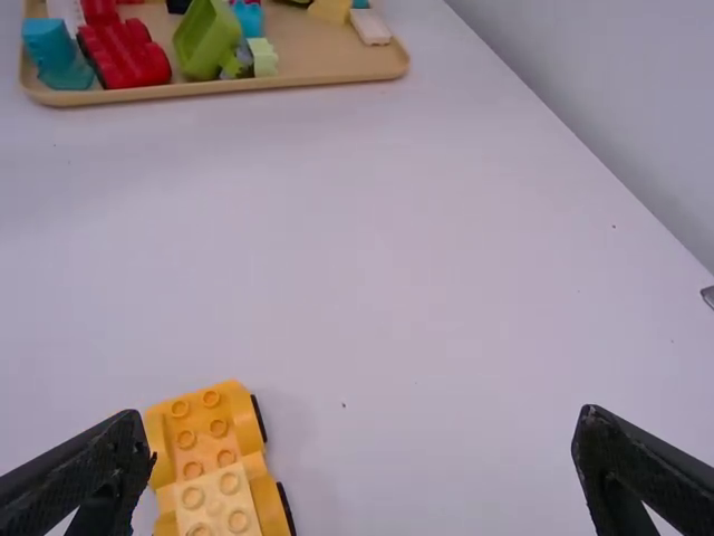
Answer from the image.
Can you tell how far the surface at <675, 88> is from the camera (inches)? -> 15.2 inches.
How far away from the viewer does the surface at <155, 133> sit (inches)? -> 14.7 inches.
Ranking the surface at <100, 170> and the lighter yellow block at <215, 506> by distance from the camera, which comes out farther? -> The surface at <100, 170>.
